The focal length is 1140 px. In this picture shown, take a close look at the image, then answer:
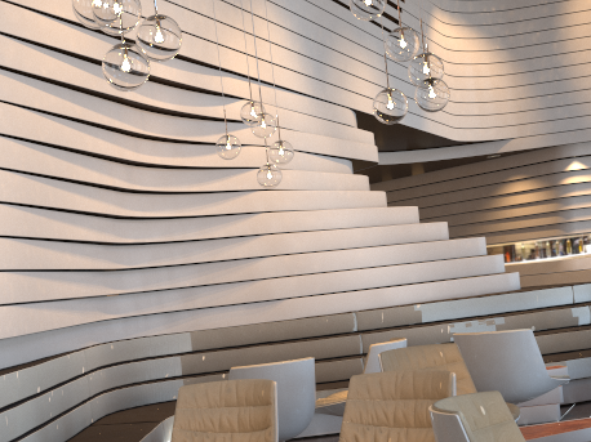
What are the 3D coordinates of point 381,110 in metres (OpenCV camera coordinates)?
(0.40, -0.52, 5.57)

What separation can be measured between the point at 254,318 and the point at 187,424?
370 cm

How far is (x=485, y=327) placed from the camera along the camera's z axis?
32.3 feet

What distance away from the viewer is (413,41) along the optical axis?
5779mm

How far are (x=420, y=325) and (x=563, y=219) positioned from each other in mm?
8103

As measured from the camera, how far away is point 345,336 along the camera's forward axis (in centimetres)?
934

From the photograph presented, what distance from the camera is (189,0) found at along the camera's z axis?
27.3 feet

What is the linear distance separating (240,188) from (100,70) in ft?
7.41

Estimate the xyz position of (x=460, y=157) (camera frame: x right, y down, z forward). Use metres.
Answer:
(2.32, -0.88, 16.85)

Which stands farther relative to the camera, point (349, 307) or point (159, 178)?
point (349, 307)

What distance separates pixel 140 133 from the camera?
25.7 ft

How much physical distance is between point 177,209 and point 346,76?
3598mm

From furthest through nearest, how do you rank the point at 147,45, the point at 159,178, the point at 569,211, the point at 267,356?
the point at 569,211 > the point at 267,356 > the point at 159,178 > the point at 147,45

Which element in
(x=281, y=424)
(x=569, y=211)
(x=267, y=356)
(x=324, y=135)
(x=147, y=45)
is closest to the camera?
(x=147, y=45)

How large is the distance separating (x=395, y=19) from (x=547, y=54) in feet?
11.9

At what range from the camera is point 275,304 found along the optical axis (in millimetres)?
9340

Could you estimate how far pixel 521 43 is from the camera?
55.1 ft

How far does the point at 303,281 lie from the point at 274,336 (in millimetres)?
544

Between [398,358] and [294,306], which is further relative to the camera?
[294,306]

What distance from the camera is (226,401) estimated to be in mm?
5603

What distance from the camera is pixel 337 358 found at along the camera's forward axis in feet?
30.5

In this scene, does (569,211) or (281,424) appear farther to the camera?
(569,211)

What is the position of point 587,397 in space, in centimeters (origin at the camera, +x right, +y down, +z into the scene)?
(231, 142, 934)
